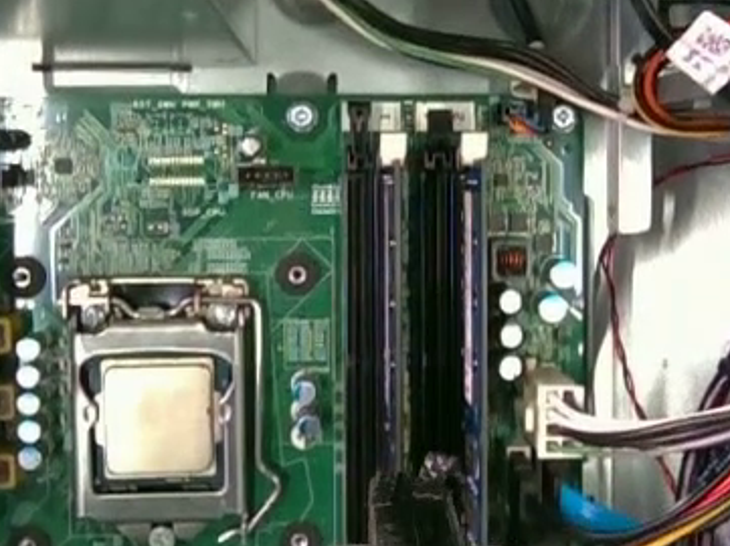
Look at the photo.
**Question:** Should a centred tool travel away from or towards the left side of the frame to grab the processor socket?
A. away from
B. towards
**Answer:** B

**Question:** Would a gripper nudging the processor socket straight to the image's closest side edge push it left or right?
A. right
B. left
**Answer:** B

